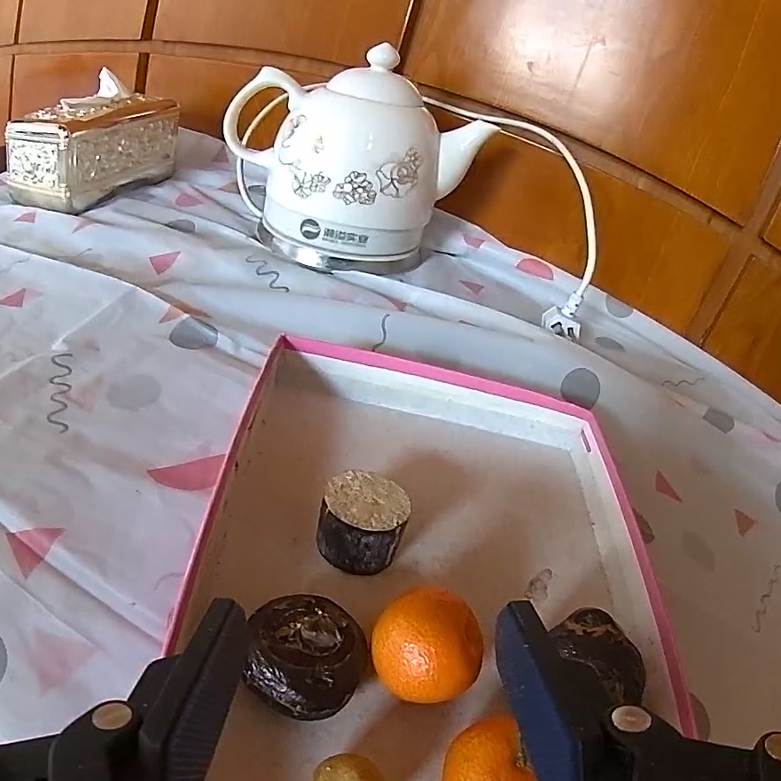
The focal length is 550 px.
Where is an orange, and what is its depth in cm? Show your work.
Location: (425, 643)
Edges: (373, 663), (479, 628)
Size in the image = √((479 - 373)² + (663 - 628)²) = 112 px
Physical size ≈ 3.6 cm
Depth = focal length × physical size / size in the image = 550 × 3.6 / 112 = 17.7 cm
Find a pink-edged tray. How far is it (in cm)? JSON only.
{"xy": [508, 474], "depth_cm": 28.2}
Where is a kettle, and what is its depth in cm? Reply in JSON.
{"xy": [361, 162], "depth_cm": 36.6}
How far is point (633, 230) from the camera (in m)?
0.440
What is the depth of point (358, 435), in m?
0.276
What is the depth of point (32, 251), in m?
0.357
